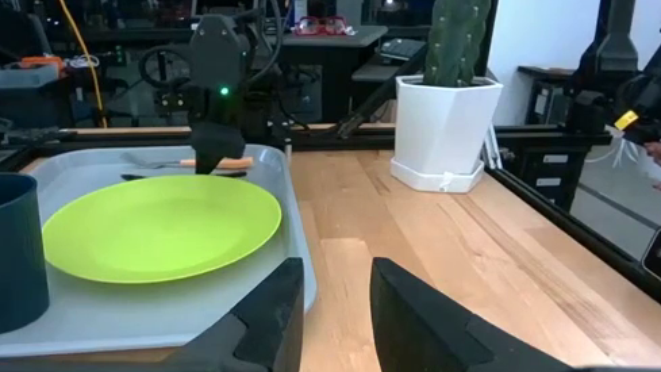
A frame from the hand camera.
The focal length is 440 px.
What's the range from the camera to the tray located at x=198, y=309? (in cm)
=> 34.8 centimeters
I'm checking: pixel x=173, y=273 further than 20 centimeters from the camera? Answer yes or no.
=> yes
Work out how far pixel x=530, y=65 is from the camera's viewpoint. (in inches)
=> 99.0 inches
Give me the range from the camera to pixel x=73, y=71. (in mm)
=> 2031 millimeters
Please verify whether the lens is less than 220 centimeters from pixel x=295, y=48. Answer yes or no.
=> yes
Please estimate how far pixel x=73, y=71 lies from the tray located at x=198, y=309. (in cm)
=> 213.3 centimeters
